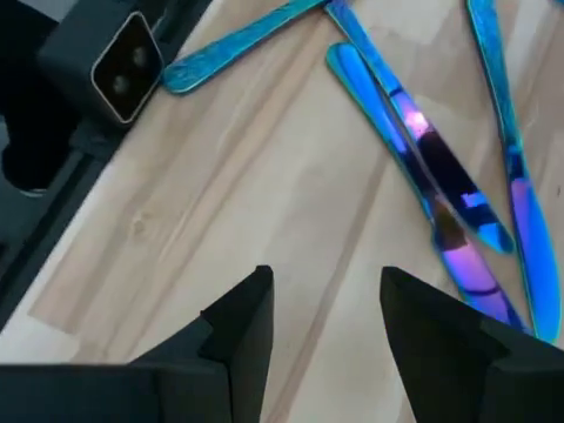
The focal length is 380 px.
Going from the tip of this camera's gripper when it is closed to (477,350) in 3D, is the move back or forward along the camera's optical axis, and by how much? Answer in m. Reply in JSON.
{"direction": "back", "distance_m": 0.049}

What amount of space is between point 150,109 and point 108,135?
0.03m

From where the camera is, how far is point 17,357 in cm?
18.0

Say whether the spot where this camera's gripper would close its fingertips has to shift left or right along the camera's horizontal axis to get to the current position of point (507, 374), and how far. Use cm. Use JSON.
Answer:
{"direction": "right", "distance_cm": 1.9}

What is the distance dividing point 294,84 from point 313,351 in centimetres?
15.1

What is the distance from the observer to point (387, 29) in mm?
242

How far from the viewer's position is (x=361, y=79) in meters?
0.23

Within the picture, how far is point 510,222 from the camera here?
0.21m

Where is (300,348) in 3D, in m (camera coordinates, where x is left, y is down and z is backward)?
(-0.009, 0.068, -0.188)

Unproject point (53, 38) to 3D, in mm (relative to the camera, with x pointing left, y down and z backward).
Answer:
(98, -74, -165)

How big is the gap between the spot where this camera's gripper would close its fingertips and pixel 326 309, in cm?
9.1

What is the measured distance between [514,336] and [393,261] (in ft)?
0.46

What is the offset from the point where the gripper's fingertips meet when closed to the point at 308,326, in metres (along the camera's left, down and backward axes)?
(0.000, 0.038, -0.082)

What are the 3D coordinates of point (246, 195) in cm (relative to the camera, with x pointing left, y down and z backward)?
(1.9, -0.9, -20.7)

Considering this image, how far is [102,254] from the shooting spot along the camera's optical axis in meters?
0.20

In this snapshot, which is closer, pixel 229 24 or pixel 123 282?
pixel 123 282

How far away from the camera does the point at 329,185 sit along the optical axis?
212 mm

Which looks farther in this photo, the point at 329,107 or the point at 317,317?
the point at 329,107

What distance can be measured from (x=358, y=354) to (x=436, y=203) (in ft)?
0.30

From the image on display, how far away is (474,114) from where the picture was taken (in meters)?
0.23

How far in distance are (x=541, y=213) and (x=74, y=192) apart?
0.26 metres

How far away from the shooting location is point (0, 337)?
0.596ft

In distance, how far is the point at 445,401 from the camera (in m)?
0.07

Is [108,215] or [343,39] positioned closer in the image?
[108,215]

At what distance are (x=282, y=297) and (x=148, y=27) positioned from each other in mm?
149
